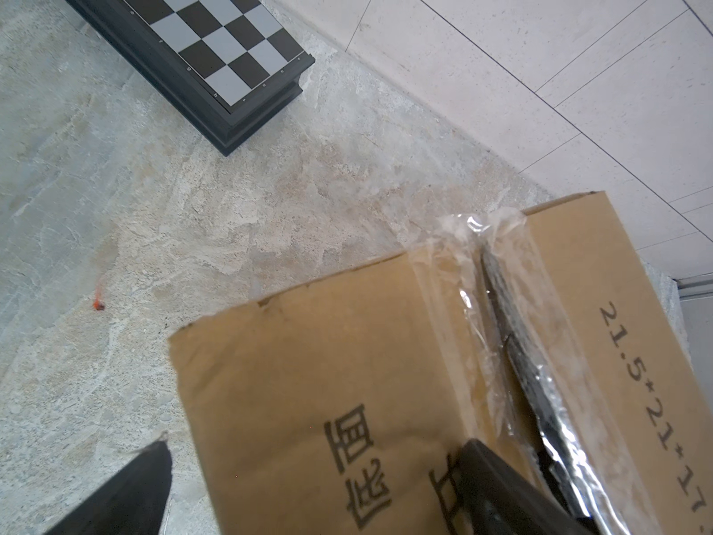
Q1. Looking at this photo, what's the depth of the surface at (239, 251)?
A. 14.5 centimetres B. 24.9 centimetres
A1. B.

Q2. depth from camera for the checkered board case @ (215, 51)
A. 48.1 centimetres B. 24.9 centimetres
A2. B.

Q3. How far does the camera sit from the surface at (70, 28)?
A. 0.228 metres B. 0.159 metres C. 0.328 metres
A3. A.

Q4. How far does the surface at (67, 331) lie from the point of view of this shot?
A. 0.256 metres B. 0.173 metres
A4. B.

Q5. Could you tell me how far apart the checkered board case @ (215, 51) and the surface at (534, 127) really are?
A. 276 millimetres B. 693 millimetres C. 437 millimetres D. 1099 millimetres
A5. C.

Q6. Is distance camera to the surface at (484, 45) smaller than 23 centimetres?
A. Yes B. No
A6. B.

